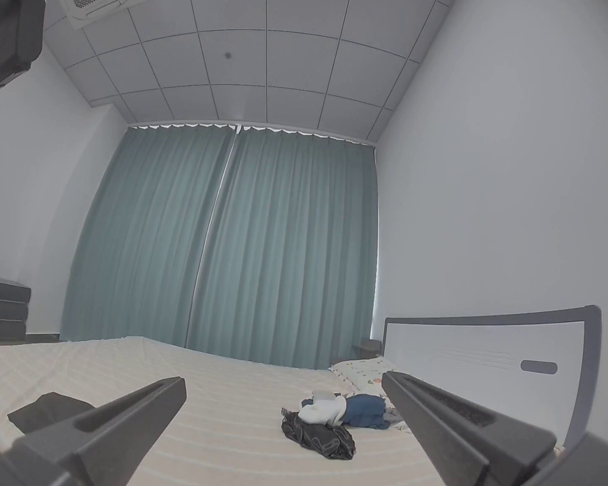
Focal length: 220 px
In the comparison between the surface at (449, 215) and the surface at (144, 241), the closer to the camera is the surface at (449, 215).
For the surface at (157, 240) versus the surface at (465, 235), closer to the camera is the surface at (465, 235).
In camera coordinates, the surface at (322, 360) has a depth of 5.9 ft.
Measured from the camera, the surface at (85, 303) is 5.1 ft away.
